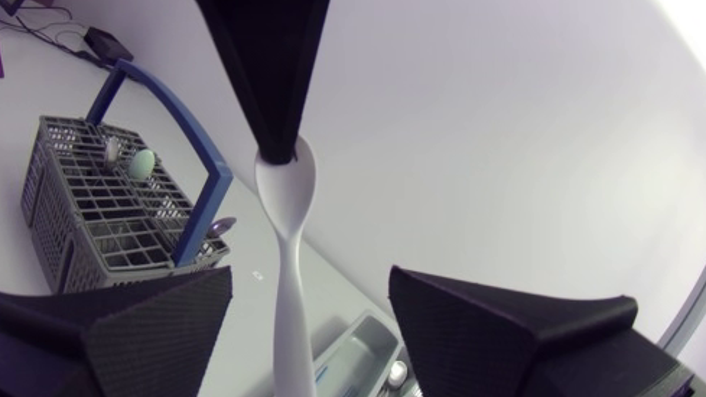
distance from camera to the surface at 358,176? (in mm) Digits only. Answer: 758
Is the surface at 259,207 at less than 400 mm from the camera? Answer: nope
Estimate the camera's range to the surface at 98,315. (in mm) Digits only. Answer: 43
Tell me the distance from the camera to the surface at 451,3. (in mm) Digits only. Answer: 674
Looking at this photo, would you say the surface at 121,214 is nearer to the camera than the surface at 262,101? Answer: nope
